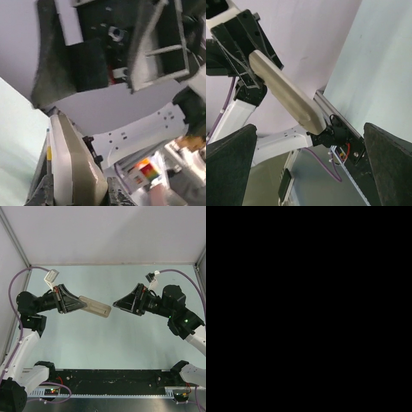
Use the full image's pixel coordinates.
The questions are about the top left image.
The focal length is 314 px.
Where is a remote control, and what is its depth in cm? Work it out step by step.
Pixel: (76, 179)
Edge pixels: (54, 194), (105, 192)
Span in the image = √((105 − 54)² + (194 − 192)²) = 51 px
Actual span ≈ 1.9 cm
Depth = focal length × actual span ÷ span in the image = 314 × 1.9 ÷ 51 = 11.7 cm
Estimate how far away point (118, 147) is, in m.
0.623
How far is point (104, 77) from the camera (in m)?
0.318
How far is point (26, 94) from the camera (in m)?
0.919
